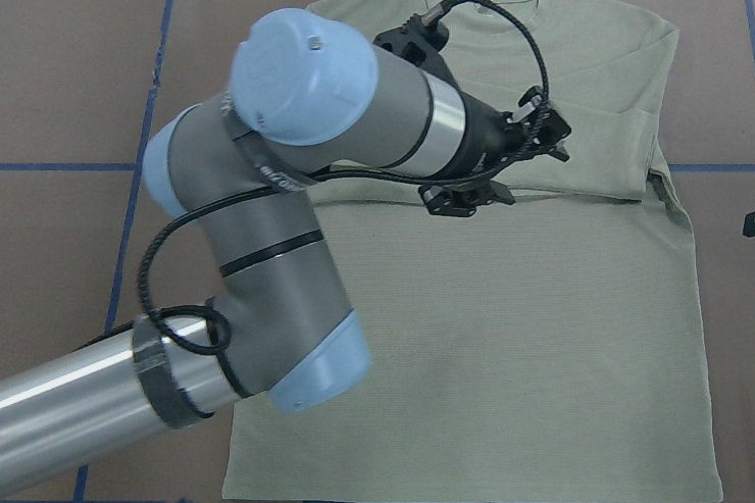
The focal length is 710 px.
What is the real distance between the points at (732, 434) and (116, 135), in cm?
82.7
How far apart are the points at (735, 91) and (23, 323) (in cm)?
91.8
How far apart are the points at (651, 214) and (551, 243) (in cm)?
13.1
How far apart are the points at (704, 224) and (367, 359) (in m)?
0.527
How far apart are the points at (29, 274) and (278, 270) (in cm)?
54.4
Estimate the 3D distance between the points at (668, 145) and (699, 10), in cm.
22.0
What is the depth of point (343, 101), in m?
0.412
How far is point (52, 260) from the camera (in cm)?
85.2
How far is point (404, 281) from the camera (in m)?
0.844
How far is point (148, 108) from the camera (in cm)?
92.7
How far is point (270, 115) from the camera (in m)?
0.402
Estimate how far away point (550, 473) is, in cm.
76.7
